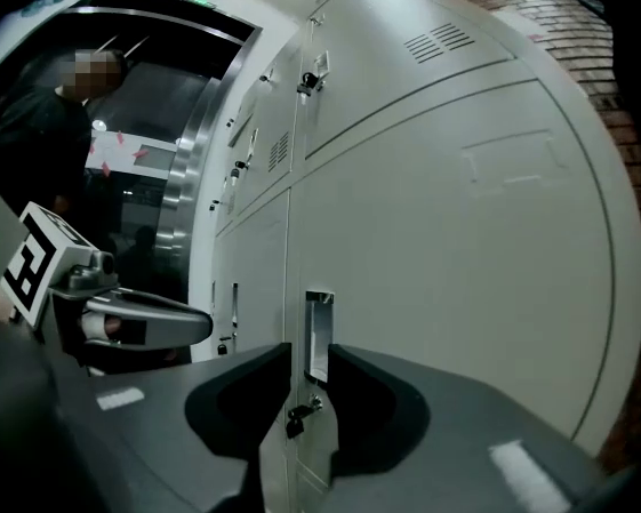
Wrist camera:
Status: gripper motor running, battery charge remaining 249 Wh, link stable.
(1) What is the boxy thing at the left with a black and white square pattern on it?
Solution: A marker cube.
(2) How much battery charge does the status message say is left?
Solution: The status message says 249 Wh of charge is left.
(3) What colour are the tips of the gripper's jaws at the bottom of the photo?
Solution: Black.
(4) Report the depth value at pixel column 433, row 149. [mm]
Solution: 106 millimetres
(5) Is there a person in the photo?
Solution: Yes, on the left.
